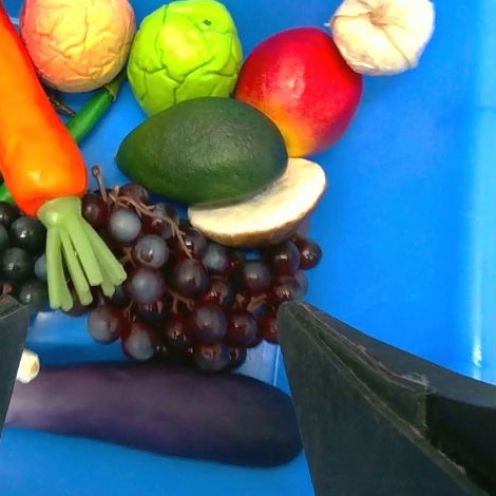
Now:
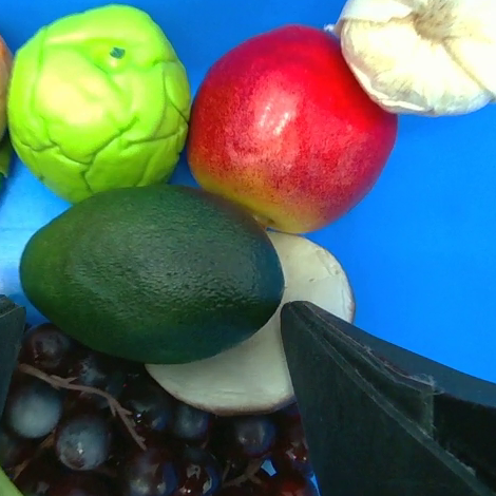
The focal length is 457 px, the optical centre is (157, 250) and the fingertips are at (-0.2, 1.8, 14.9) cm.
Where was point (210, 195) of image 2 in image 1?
[250, 106]
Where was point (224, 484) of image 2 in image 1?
[236, 302]
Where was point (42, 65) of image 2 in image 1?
[165, 21]
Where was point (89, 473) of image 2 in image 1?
[153, 267]
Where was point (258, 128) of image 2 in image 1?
[281, 74]
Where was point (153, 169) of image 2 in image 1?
[215, 94]
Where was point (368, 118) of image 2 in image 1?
[345, 77]
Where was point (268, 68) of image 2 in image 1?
[290, 43]
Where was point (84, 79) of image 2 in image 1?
[188, 32]
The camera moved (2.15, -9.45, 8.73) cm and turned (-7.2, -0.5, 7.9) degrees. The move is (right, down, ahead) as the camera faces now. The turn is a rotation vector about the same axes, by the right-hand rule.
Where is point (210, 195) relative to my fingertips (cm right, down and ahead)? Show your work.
Match in image 1: (250, 106)
Lens distortion: small
Without the rotation = (250, 106) rotated by (7.2, 0.5, -7.9) degrees = (233, 27)
Shift in y = 27 − 195 = -168 px
Pixels from centre = 27 − 250 = -223 px
Depth = (focal length × move down − pixels from centre × move ahead) ÷ shift = (457 × (-9.45) − (-223) × 8.73) ÷ (-168) = (-4318.65 − (-1946.79)) ÷ (-168) = -2371.86 ÷ (-168) = 14.1 cm
Right of the camera = (x − centre x) × depth ÷ focal length = (210 − 157) × 14.1 ÷ 457 = 1.6 cm
Down from the camera = (y − centre y) × depth ÷ focal length = (195 − 250) × 14.1 ÷ 457 = -1.7 cm
Offset = (right, down, depth) − fingertips = (1.6, -1.7, 14.1) − (-0.2, 1.8, 14.9) = (1.8, -3.5, -0.8) cm
Would closing now pinch that exact spot? no
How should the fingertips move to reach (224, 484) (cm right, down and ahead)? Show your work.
Match in image 1: (236, 302)
Lens distortion: small
Without the rotation = (236, 302) rotated by (7.2, 0.5, -7.9) degrees = (242, 233)
Shift in y = 233 − 484 = -251 px
Pixels from centre = 233 − 250 = -17 px
Depth = (focal length × move down − pixels from centre × move ahead) ÷ shift = (457 × (-9.45) − (-17) × 8.73) ÷ (-251) = (-4318.65 − (-148.41)) ÷ (-251) = -4170.24 ÷ (-251) = 16.6 cm
Right of the camera = (x − centre x) × depth ÷ focal length = (224 − 157) × 16.6 ÷ 457 = 2.4 cm
Down from the camera = (y − centre y) × depth ÷ focal length = (484 − 250) × 16.6 ÷ 457 = 8.5 cm
Offset = (right, down, depth) − fingertips = (2.4, 8.5, 16.6) − (-0.2, 1.8, 14.9) = (2.6, 6.7, 1.7) cm
Would closing now pinch that exact spot? no
